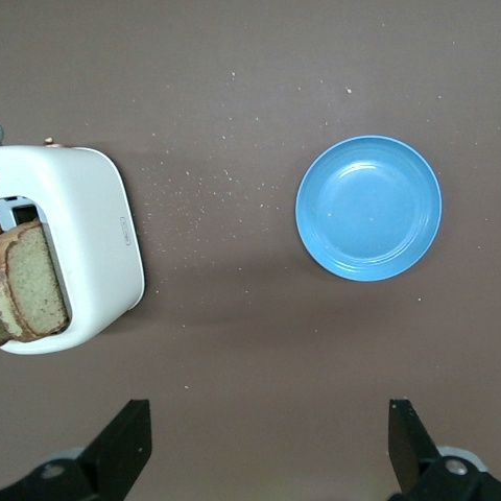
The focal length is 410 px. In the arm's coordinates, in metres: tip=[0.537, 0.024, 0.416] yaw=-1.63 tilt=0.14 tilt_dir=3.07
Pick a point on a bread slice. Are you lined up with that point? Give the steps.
Bread slice: pixel (23, 284)
Where the gripper would land: (289, 229)
Error right in the image ≈ -0.243 m
Error up in the image ≈ -0.008 m
Image right, in the arm's axes = (cos(yaw), sin(yaw)) = (cos(-1.63), sin(-1.63)) = (-0.059, -0.998)
Image up, in the arm's axes = (-sin(yaw), cos(yaw)) = (0.998, -0.059)
Move = error right · image right + error up · image up = -0.243 · (-0.059, -0.998) + (-0.008) · (0.998, -0.059) = (0.006, 0.243) m
Target = tip + move = (0.537, 0.024) + (0.006, 0.243) = (0.543, 0.267) m
Distance to move = √(0.006² + 0.243²) = 0.243 m
Lined up (within 0.02 m)? 0.243 ≥ 0.02, so no
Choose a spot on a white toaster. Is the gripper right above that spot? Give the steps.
White toaster: pixel (69, 188)
Where the gripper would land: (289, 229)
Error right in the image ≈ -0.227 m
Error up in the image ≈ 0.075 m
Image right, in the arm's axes = (cos(yaw), sin(yaw)) = (cos(-1.63), sin(-1.63)) = (-0.059, -0.998)
Image up, in the arm's axes = (-sin(yaw), cos(yaw)) = (0.998, -0.059)
Move = error right · image right + error up · image up = -0.227 · (-0.059, -0.998) + 0.075 · (0.998, -0.059) = (0.088, 0.222) m
Target = tip + move = (0.537, 0.024) + (0.088, 0.222) = (0.625, 0.246) m
Distance to move = √(0.088² + 0.222²) = 0.239 m
Lined up (within 0.02 m)? 0.239 ≥ 0.02, so no
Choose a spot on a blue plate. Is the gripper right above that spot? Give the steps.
Blue plate: pixel (368, 203)
Where the gripper would land: (289, 229)
Error right in the image ≈ 0.112 m
Error up in the image ≈ 0.037 m
Image right, in the arm's axes = (cos(yaw), sin(yaw)) = (cos(-1.63), sin(-1.63)) = (-0.059, -0.998)
Image up, in the arm's axes = (-sin(yaw), cos(yaw)) = (0.998, -0.059)
Move = error right · image right + error up · image up = 0.112 · (-0.059, -0.998) + 0.037 · (0.998, -0.059) = (0.030, -0.114) m
Target = tip + move = (0.537, 0.024) + (0.030, -0.114) = (0.567, -0.090) m
Distance to move = √(0.030² + (-0.114)²) = 0.118 m
Lined up (within 0.02 m)? 0.118 ≥ 0.02, so no
